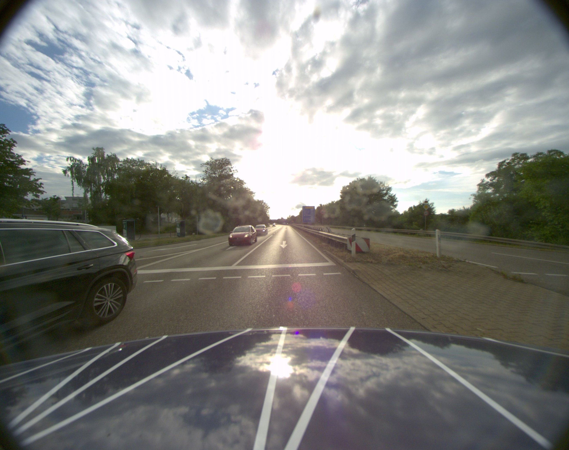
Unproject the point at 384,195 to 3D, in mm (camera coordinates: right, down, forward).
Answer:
(20152, -6592, 40830)

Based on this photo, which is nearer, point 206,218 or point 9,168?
point 9,168

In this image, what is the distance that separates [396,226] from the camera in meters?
50.5

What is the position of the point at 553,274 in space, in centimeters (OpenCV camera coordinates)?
(852, 150, 635)

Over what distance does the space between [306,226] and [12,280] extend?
92.1 ft

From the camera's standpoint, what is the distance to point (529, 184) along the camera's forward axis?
14605 millimetres

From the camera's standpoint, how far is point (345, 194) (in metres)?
52.9

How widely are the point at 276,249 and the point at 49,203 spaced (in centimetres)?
5704

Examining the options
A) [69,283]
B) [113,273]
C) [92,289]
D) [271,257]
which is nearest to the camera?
[69,283]

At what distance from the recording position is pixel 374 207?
44011mm

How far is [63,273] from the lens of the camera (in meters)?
2.58

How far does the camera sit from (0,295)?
205cm

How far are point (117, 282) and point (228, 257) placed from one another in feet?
21.6

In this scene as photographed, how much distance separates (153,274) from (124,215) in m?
35.6

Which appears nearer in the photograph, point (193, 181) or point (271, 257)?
point (271, 257)

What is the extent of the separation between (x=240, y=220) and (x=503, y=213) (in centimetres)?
4929

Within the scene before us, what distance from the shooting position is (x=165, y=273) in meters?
7.09

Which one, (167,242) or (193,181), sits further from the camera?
(193,181)

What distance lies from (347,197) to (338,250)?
4340cm

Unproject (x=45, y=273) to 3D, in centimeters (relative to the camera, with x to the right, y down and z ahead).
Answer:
(-300, 58, 249)

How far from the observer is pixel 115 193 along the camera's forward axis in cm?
3164

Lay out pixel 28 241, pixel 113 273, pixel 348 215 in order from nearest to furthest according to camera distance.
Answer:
pixel 28 241 < pixel 113 273 < pixel 348 215

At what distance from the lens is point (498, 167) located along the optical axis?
27.9 m
